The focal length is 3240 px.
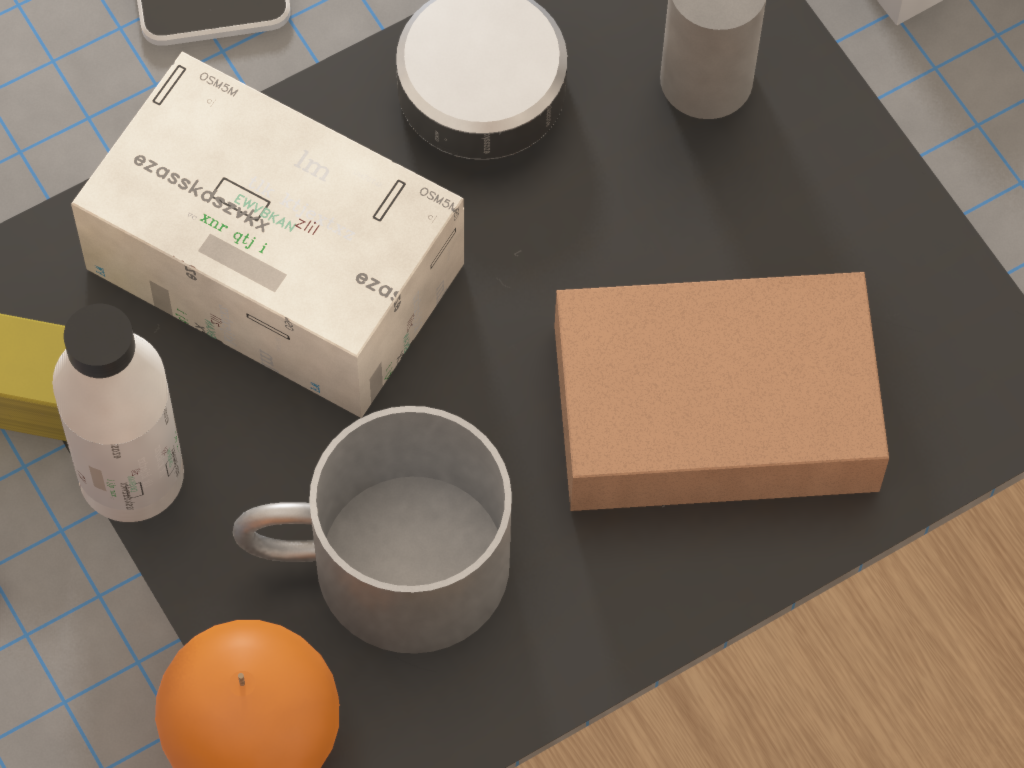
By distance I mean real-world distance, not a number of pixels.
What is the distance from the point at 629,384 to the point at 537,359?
0.067 meters

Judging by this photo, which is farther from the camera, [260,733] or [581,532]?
[581,532]

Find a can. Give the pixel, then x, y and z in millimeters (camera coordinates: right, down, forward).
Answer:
(481,75), at (-15, -152, 1601)

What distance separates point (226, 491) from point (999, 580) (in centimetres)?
104.0

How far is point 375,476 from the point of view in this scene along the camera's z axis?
5.030ft

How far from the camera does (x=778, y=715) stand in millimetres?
2401

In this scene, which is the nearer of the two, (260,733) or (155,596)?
(260,733)

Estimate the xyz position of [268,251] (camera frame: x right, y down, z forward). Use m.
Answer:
(-0.114, -0.062, 1.520)

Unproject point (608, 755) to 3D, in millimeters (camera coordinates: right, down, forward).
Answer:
(71, 273, 2386)

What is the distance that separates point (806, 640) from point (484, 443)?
998 millimetres

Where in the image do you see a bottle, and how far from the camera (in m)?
[117, 416], 1.435 m

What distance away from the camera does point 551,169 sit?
161.9cm

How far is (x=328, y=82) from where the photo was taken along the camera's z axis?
5.377 ft

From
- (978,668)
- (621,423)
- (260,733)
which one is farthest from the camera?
(978,668)

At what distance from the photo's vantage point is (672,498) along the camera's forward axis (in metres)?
1.536

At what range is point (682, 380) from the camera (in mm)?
1526

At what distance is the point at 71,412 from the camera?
56.68 inches

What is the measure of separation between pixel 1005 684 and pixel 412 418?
3.409 feet

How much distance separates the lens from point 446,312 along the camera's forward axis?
158.5cm
